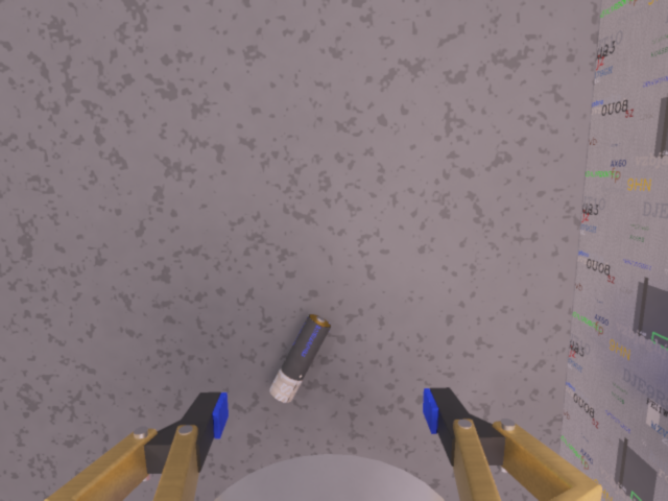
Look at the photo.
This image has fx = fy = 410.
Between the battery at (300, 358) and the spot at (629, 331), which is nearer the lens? the battery at (300, 358)
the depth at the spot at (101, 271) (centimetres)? 22.9 cm
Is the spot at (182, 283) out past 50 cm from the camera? nope
